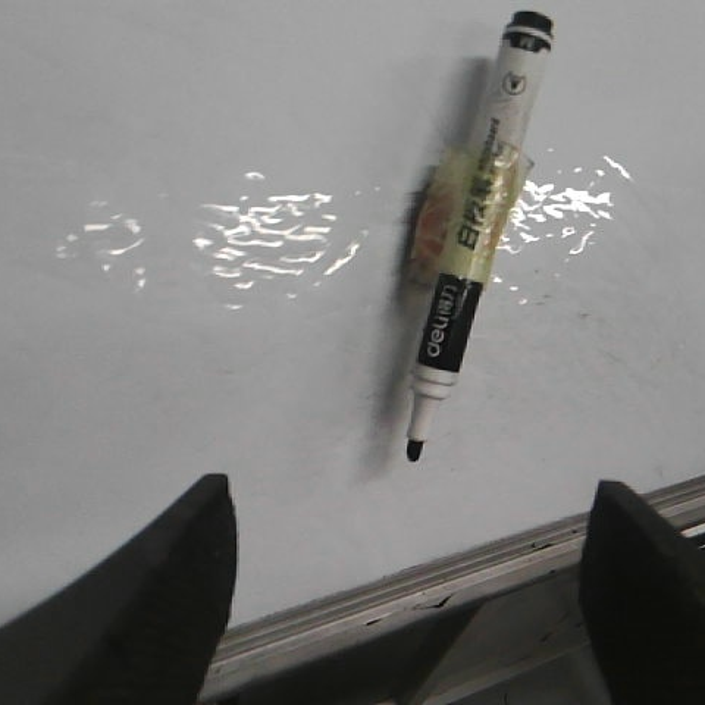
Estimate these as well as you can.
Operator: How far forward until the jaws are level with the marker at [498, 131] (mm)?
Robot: 110 millimetres
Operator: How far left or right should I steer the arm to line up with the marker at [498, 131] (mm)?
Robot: 25 millimetres to the right
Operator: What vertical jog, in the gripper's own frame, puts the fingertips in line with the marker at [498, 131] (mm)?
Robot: 51 millimetres up
